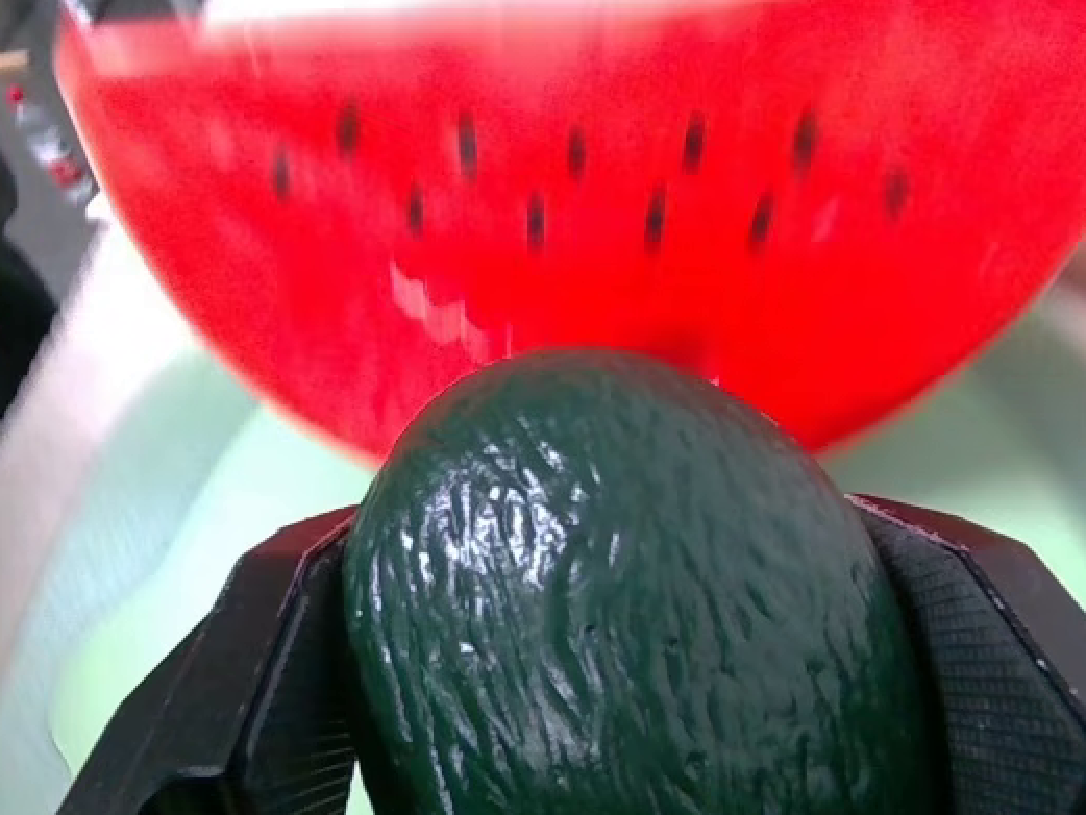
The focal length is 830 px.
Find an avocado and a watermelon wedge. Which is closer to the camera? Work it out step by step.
Avocado: at (643, 757), depth ≈ 6.0 cm
Watermelon wedge: at (797, 188), depth ≈ 11.3 cm
Compare the depths: 6.0 < 11.3
Answer: avocado
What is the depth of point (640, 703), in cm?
6.1
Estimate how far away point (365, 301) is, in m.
0.131
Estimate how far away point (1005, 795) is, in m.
0.062
